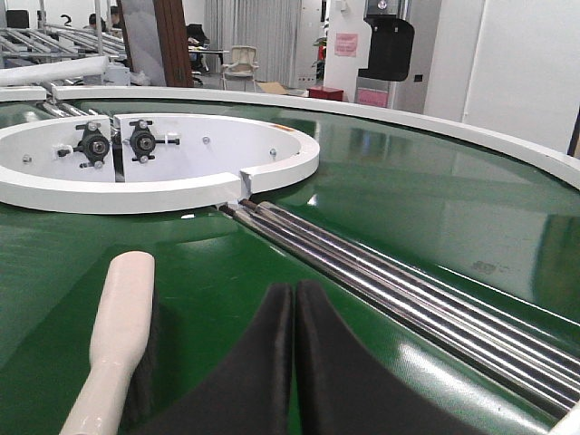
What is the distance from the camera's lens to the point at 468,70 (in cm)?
340.0

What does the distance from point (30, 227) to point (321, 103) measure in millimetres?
1177

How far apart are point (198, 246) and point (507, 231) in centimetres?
43.9

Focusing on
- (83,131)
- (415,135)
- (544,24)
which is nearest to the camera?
(83,131)

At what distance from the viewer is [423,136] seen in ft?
4.237

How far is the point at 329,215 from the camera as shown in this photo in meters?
0.678

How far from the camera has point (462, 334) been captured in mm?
419

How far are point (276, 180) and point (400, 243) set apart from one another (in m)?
0.238

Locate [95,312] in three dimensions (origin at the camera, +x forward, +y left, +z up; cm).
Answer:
(41.6, 18.0, -10.1)

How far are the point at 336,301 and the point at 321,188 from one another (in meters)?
0.357

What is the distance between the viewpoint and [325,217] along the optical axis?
26.37 inches

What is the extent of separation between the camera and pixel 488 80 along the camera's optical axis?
10.852 ft

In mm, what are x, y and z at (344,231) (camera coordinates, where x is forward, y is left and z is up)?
(625, -74, -40)

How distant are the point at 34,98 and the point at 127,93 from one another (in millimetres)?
289

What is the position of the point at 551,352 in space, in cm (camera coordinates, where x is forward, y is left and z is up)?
(40.5, -23.1, -13.3)

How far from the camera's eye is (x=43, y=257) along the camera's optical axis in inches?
19.70

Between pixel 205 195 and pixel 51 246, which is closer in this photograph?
pixel 51 246

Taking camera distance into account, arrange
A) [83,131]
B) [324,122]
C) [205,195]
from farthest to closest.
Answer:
1. [324,122]
2. [83,131]
3. [205,195]

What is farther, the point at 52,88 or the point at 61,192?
the point at 52,88

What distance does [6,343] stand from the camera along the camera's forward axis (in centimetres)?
36.9

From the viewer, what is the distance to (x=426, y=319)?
1.437 ft

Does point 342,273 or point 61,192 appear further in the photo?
point 61,192

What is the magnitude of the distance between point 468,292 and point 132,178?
34.80 inches
